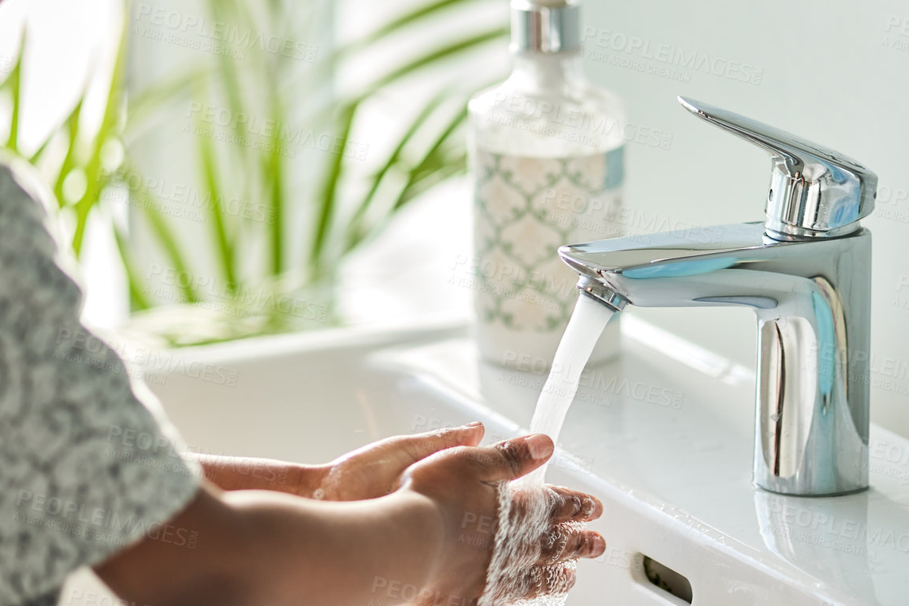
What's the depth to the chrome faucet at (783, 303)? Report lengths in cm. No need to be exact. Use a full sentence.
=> The camera sees the chrome faucet at (783, 303) at a depth of 94 centimetres.
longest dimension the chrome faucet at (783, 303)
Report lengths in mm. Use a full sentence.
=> The actual length of the chrome faucet at (783, 303) is close to 162 millimetres.
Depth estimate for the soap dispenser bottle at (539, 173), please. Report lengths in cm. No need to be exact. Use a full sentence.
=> From the lens, the soap dispenser bottle at (539, 173) is about 106 centimetres away.
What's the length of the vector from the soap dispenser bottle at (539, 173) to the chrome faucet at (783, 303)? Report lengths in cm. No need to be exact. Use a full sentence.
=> Measured in 3D, the distance from the soap dispenser bottle at (539, 173) to the chrome faucet at (783, 303) is 16 centimetres.
